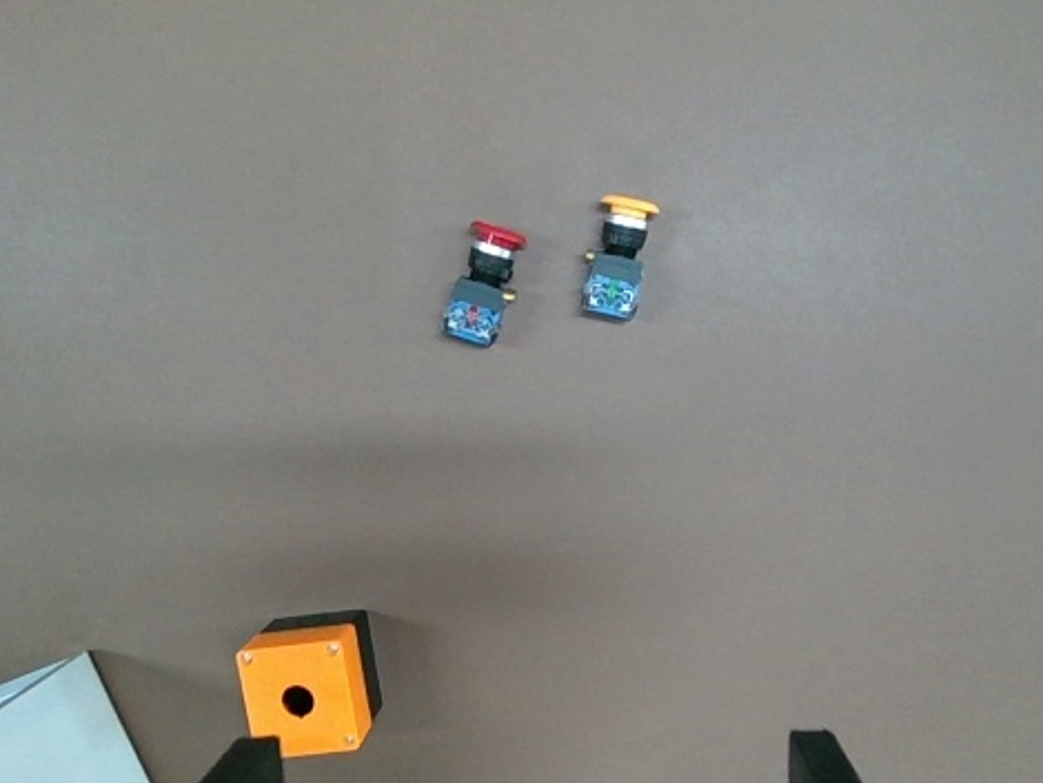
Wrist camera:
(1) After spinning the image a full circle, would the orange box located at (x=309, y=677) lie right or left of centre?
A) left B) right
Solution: A)
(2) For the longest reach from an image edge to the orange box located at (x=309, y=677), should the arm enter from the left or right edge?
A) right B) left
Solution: A)
